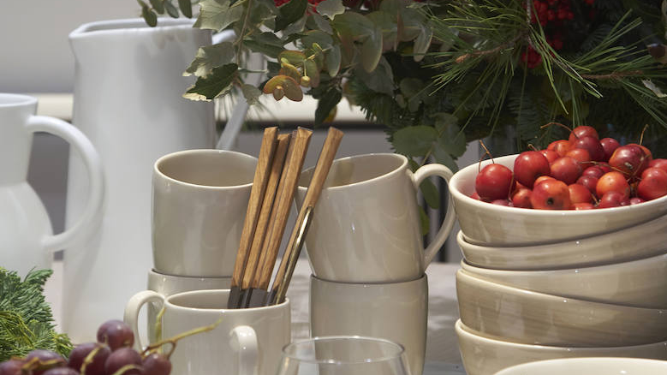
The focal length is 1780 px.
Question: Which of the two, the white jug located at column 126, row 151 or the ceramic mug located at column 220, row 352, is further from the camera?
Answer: white jug

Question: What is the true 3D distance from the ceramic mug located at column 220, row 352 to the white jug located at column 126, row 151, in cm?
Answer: 32.3

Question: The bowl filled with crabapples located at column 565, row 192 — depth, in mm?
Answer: 1114

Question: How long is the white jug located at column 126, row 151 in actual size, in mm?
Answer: 248

